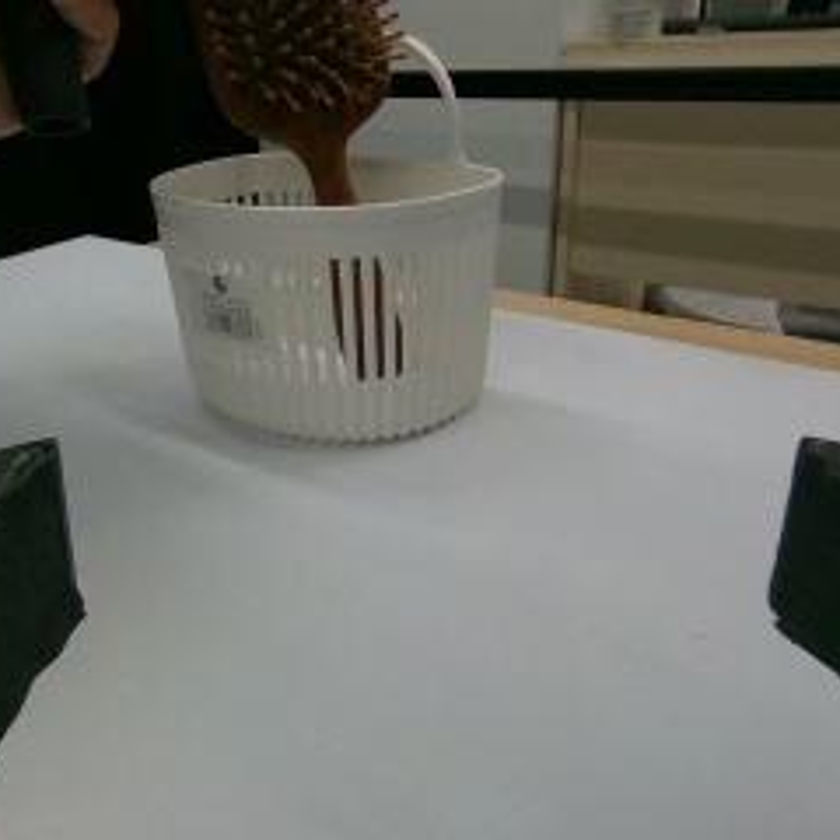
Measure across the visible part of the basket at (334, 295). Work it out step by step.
Real span: about 15.3 cm
Edges: (188, 358), (498, 188)
Span in pixels = sqrt((498 - 188)^2 + (358 - 188)^2) = 354 px
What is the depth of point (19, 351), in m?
0.45
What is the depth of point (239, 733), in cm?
19.5
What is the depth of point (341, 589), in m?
0.24
